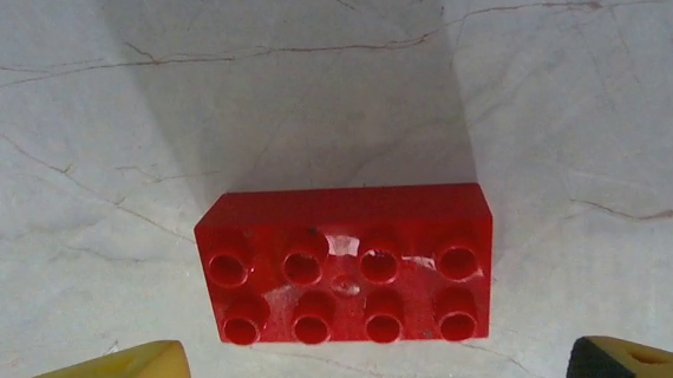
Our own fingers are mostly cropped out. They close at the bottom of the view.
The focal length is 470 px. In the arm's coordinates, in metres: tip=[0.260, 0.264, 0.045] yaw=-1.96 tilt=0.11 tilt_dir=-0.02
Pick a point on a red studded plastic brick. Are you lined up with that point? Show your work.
Red studded plastic brick: pixel (384, 265)
Going straight down, the gripper lands at: (381, 333)
Error right in the picture ≈ 0.001 m
Error up in the picture ≈ 0.017 m
Picture right, in the arm's axes = (cos(yaw), sin(yaw)) = (cos(-1.96), sin(-1.96)) = (-0.379, -0.925)
Picture up, in the arm's axes = (-sin(yaw), cos(yaw)) = (0.925, -0.379)
Move = error right × picture right + error up × picture up = 0.001 × (-0.379, -0.925) + 0.017 × (0.925, -0.379) = (0.015, -0.007) m
Target = tip + move = (0.260, 0.264) + (0.015, -0.007) = (0.275, 0.257) m
Length of the move = √(0.015² + (-0.007)²) = 0.017 m
Lined up (within 0.02 m)? 0.017 < 0.02, so yes
